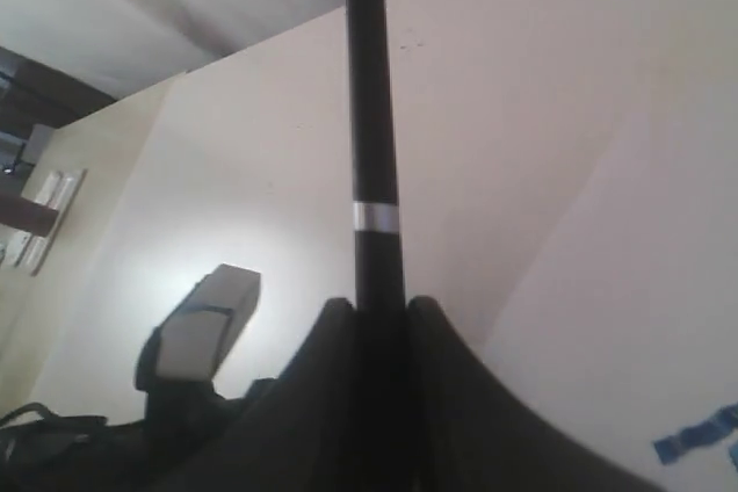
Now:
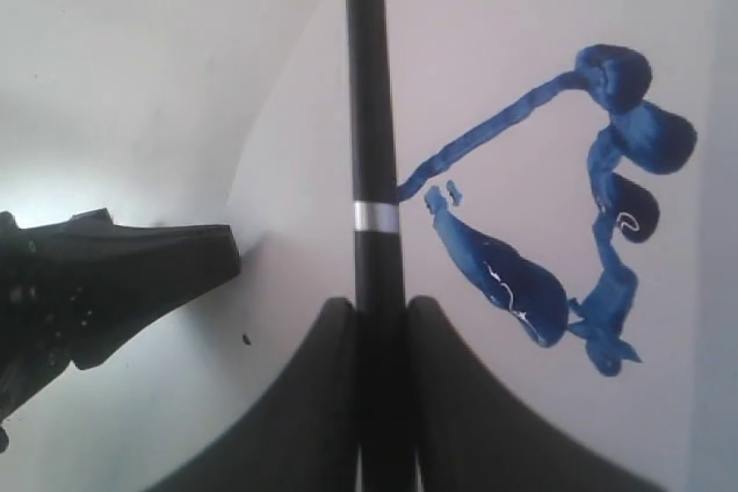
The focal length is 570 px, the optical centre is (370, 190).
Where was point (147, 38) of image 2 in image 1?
hidden
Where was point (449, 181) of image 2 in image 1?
out of view
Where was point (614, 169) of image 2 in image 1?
out of view
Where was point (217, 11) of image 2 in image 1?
[460, 165]
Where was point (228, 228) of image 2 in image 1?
hidden
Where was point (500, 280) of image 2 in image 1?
out of view
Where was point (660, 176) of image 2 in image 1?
out of view
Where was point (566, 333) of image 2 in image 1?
out of view
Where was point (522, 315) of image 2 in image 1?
out of view
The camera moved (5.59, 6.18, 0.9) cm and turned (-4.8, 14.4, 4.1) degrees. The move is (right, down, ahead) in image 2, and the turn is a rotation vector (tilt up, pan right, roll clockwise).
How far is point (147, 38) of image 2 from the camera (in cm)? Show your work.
Match in image 1: hidden, so can't triangulate
Depth by eye ≈ 39.1 cm
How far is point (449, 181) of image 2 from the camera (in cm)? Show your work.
Match in image 1: out of view, so can't triangulate
Depth by eye ≈ 21.1 cm
